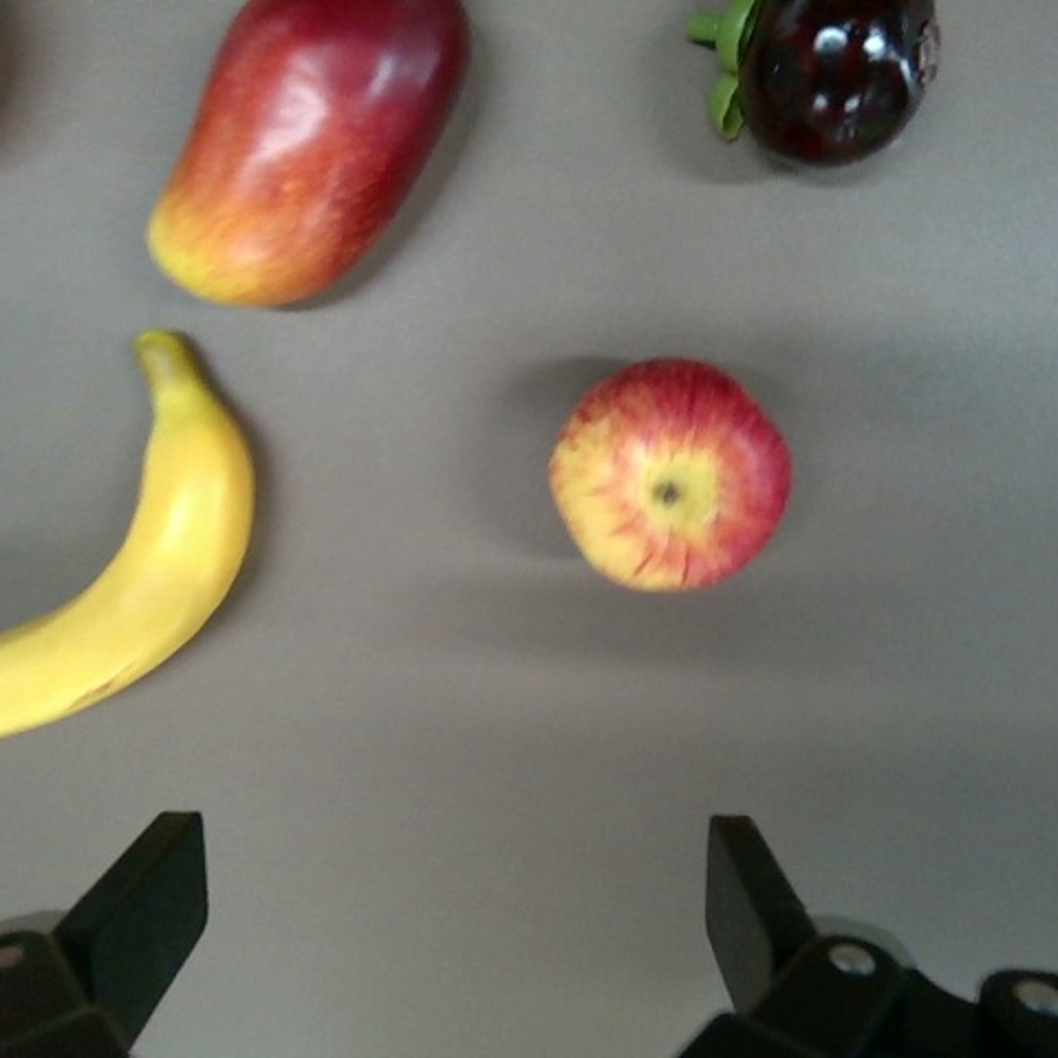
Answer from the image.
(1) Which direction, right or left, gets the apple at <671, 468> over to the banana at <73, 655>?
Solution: Left
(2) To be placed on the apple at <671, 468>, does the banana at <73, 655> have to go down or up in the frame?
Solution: Up
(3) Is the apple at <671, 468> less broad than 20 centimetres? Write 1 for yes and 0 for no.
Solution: 1
